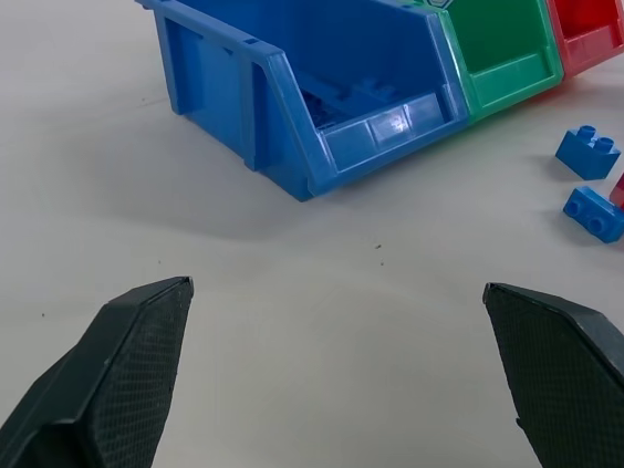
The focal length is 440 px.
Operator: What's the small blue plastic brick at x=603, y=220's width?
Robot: Just about 0.7 in.
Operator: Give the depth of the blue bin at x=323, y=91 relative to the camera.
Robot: 12.0 in, roughly.
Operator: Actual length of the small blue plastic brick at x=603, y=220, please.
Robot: 1.3 in or so.
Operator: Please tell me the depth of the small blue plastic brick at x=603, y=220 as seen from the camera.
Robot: Approximately 8.7 in.
